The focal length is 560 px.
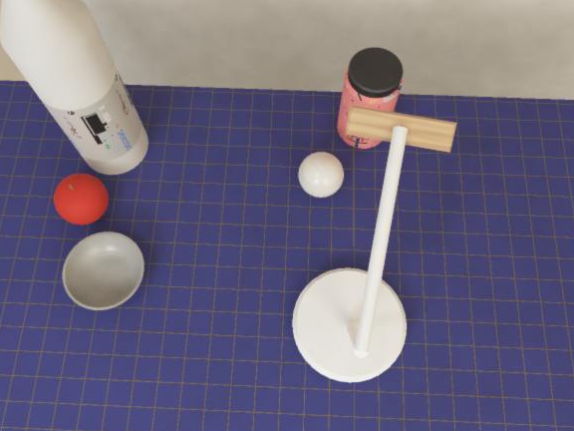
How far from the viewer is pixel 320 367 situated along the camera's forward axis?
0.628m

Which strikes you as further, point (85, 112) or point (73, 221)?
point (73, 221)

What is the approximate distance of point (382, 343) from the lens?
0.637m

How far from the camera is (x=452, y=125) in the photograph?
471mm

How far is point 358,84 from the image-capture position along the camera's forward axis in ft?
2.073

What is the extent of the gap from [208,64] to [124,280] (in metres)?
0.734

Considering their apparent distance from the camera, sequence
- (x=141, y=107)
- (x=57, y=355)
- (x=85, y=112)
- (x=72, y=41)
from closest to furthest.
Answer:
(x=72, y=41)
(x=85, y=112)
(x=57, y=355)
(x=141, y=107)

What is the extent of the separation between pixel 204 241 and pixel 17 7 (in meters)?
0.329

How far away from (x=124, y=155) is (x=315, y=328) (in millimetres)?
319

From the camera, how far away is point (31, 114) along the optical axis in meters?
0.771

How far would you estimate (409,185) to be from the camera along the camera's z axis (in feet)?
2.397

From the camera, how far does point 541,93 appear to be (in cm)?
132.9

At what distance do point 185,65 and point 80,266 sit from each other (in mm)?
730

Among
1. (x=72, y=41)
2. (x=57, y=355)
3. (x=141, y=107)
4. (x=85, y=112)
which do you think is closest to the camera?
(x=72, y=41)

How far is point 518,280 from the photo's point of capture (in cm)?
68.3

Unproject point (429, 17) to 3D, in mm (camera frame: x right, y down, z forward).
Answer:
(280, -390, 1111)

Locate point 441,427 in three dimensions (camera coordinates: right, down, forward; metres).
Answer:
(0.172, 0.235, 0.621)

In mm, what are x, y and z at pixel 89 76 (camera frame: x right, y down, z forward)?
(-198, -139, 562)

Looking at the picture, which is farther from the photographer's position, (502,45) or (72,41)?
(502,45)

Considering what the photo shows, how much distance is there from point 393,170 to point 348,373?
0.877ft

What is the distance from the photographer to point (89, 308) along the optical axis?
2.112 feet

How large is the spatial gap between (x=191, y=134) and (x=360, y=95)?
243mm

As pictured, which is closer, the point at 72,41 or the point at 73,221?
the point at 72,41
